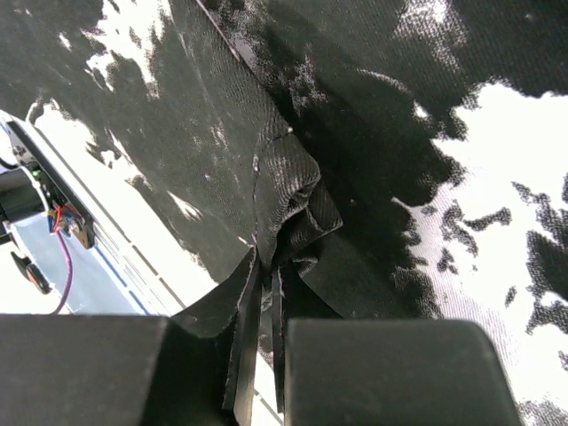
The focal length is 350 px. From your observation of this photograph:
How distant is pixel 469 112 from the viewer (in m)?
0.096

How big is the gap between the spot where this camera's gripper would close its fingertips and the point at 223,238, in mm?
57

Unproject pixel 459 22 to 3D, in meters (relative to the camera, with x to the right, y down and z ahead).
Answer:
(0.045, -0.051, 0.089)

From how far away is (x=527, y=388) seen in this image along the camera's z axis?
1.21 inches

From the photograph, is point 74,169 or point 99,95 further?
point 74,169

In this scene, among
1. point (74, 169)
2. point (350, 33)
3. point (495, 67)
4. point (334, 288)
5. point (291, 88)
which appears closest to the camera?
point (495, 67)

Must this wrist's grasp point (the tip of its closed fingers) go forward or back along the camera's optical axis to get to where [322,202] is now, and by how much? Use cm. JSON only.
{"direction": "back", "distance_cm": 2.5}

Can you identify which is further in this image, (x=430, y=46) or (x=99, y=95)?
(x=99, y=95)

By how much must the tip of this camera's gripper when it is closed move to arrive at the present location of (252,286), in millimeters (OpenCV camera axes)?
(-4, 5, -40)

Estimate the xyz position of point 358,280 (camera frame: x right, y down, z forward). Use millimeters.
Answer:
(33, 28, 155)

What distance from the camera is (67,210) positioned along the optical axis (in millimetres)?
446

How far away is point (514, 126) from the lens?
90 mm

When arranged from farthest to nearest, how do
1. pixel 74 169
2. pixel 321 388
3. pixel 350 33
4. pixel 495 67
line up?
1. pixel 74 169
2. pixel 350 33
3. pixel 495 67
4. pixel 321 388

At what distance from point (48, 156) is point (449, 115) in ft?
1.547

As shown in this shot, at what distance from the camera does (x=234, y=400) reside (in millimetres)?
77

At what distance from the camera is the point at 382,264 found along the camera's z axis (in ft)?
0.467

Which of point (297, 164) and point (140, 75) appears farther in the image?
point (140, 75)

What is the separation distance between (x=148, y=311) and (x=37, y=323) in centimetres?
42.1

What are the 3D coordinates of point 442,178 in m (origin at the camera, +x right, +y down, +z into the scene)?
(0.051, -0.013, 0.111)

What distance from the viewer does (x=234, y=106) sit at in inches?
5.02

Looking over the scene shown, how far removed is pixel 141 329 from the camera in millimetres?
35

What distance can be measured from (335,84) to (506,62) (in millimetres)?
51

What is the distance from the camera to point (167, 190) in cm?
21.1

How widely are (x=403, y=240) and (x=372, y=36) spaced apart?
71 mm

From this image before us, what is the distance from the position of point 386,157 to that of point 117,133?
0.561ft

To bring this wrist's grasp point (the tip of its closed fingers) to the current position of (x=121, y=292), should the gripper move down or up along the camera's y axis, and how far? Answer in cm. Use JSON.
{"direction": "down", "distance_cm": 8.3}

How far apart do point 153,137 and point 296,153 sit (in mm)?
111
